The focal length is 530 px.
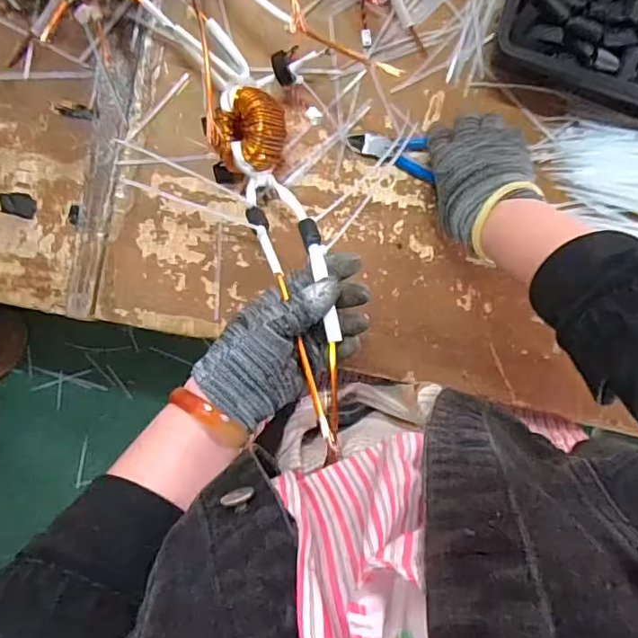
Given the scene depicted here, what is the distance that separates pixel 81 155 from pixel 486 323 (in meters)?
0.439

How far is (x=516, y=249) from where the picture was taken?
42.4 centimetres

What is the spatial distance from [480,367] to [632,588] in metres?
0.398

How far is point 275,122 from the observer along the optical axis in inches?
18.12

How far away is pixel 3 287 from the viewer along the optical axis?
0.521 meters

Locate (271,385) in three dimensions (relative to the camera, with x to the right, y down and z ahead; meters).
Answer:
(-0.033, 0.046, 0.369)

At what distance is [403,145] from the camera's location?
0.525m

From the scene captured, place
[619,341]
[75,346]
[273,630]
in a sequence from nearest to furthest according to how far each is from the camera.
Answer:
[273,630] → [619,341] → [75,346]

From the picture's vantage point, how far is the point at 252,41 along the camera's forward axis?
0.512m

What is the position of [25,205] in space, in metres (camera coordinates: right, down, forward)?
(-0.287, -0.111, 0.517)

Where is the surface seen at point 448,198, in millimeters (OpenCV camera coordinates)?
(113, -105, 459)

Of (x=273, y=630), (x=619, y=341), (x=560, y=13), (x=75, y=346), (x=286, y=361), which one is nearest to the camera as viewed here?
(x=273, y=630)

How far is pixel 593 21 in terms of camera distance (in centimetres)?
45.3

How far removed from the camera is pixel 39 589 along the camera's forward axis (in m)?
0.288

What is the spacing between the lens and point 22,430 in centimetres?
136.3

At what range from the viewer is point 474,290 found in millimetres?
542

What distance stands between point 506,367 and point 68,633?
441mm

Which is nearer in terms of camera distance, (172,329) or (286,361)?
(286,361)

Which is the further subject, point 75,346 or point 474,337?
point 75,346

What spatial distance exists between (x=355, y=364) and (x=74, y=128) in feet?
1.187

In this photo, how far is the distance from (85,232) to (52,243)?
34 millimetres

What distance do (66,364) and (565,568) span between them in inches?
51.49

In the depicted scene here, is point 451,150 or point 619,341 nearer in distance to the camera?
point 619,341
